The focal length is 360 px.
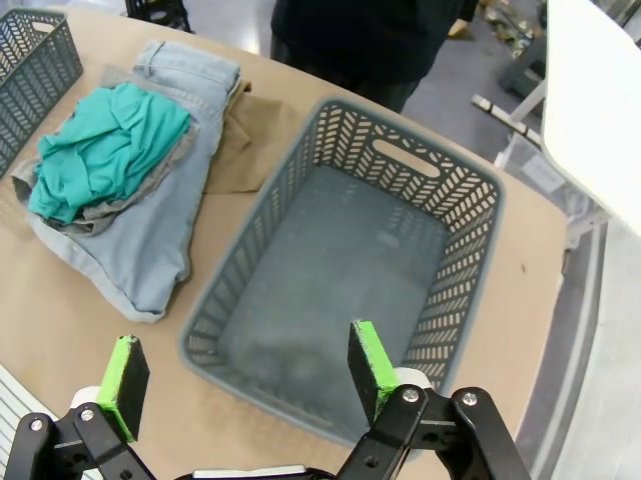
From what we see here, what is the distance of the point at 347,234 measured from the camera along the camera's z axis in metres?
0.433

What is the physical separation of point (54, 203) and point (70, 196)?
0.092ft

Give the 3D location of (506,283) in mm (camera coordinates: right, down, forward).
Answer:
(231, 47, 417)

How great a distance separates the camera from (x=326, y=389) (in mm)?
371

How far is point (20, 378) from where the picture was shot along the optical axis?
336 millimetres

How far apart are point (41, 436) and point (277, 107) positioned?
1.472ft

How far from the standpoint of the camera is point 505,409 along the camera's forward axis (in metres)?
0.359

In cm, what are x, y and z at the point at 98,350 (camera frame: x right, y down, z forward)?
(-26.5, 12.4, 36.2)

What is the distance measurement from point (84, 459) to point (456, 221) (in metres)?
0.422

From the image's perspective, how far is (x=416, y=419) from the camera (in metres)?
0.085

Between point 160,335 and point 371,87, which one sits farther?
point 371,87

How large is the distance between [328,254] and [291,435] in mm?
211

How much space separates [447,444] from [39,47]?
1.937ft

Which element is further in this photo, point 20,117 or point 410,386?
point 20,117

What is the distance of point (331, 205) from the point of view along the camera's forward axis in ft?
1.452

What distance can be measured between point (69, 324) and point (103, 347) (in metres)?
0.059

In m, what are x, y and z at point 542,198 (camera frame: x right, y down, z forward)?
(0.321, -0.070, 0.462)

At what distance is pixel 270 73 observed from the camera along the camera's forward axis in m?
0.483

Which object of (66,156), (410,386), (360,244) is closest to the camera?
(410,386)

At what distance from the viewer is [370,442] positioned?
0.077 metres

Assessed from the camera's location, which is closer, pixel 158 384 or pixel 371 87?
pixel 158 384

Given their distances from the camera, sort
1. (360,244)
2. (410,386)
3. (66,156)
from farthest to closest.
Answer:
1. (360,244)
2. (66,156)
3. (410,386)

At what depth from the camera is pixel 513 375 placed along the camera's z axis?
37.3 centimetres
